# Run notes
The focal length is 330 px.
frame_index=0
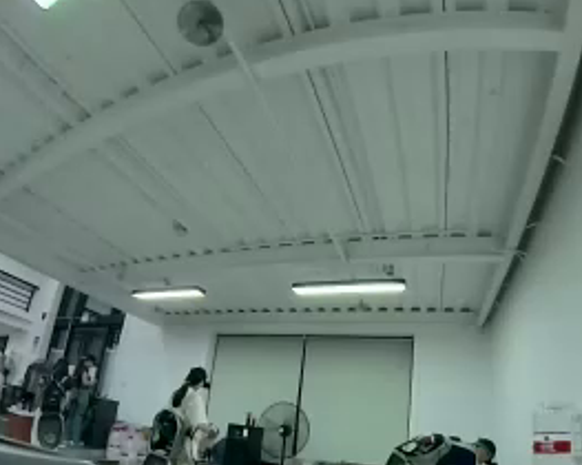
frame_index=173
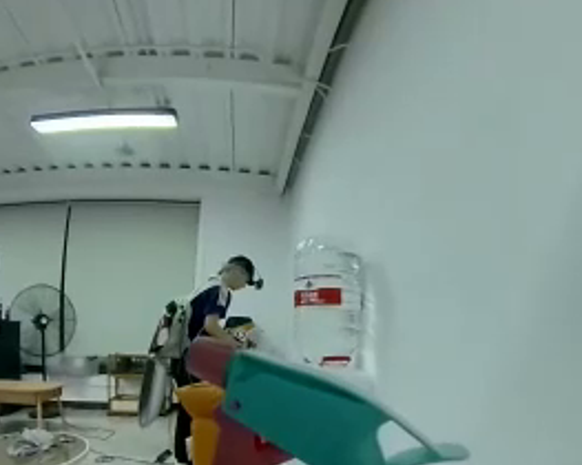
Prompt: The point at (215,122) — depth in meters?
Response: 3.38

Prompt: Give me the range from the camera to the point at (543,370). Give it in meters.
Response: 0.37

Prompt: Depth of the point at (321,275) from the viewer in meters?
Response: 1.11

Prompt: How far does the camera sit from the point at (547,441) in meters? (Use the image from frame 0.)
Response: 1.00

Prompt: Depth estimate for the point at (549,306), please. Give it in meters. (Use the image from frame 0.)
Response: 1.75

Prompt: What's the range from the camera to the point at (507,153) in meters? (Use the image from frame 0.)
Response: 1.99

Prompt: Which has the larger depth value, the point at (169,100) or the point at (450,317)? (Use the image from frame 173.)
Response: point at (169,100)

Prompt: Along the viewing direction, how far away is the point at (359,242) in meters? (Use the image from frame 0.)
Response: 3.19

